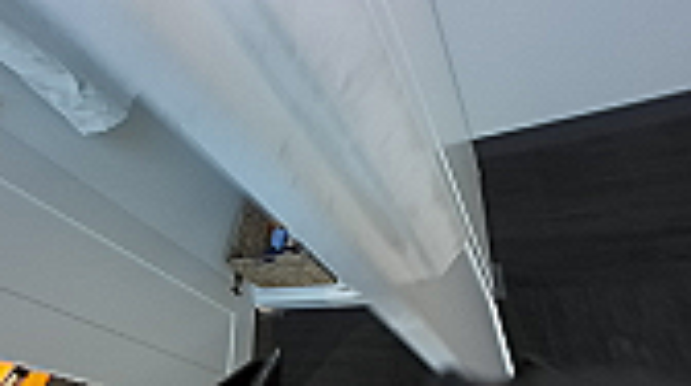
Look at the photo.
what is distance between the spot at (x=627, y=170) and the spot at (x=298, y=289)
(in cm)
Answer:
104.2 cm
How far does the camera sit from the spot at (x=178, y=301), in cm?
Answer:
101.9 cm
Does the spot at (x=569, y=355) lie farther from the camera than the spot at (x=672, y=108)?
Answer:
no
